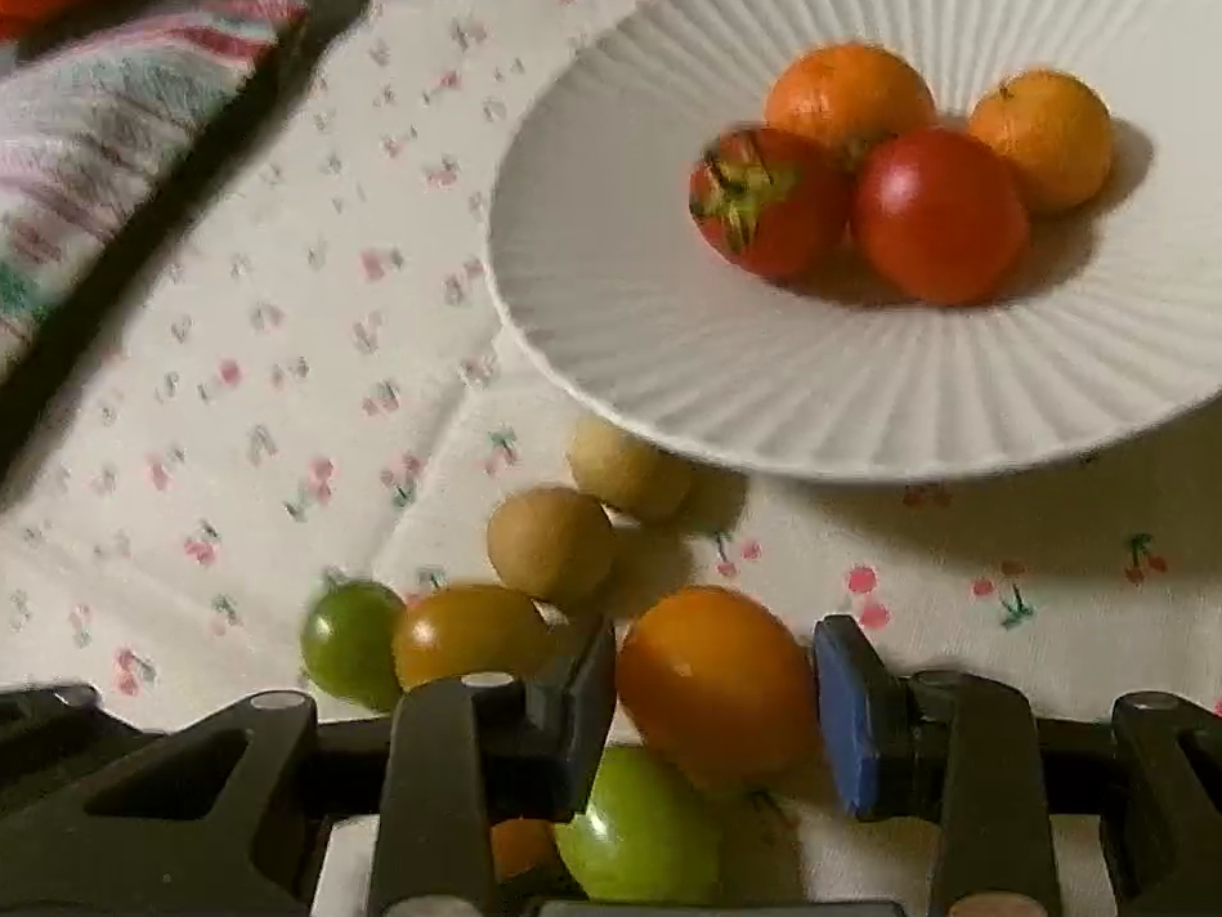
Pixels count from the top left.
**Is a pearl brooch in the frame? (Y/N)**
N

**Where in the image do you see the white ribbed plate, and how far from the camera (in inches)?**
(x=1211, y=343), 6.0 inches

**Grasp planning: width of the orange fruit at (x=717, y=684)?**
1.1 inches

